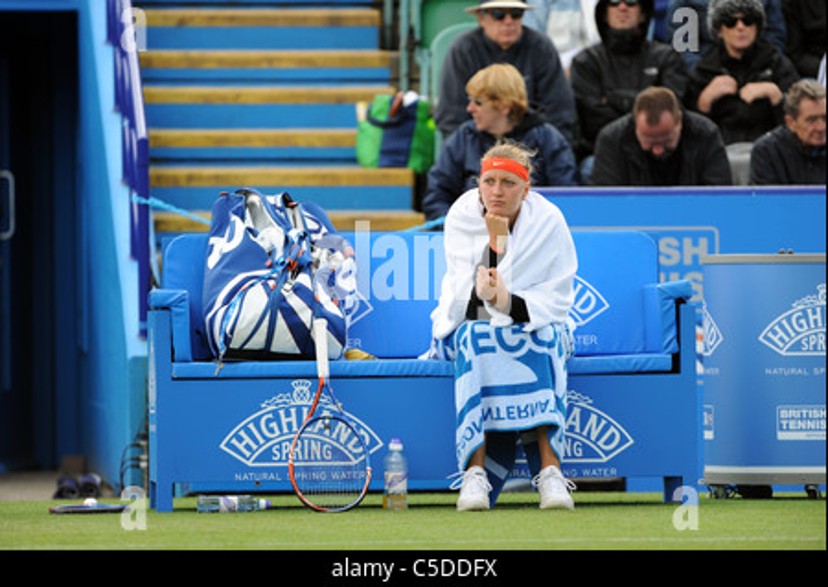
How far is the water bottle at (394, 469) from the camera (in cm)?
1471.1
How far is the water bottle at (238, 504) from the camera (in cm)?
1481.2
